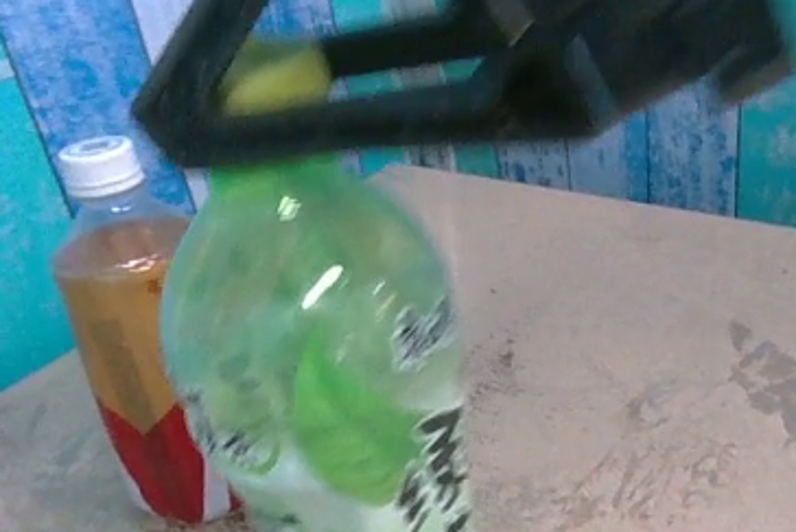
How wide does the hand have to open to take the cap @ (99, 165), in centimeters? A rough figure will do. approx. 3 cm
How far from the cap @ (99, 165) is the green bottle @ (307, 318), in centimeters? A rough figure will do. approx. 22 cm
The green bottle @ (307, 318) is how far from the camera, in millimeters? approx. 176 mm
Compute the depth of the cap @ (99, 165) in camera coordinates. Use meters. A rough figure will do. approx. 0.35 m
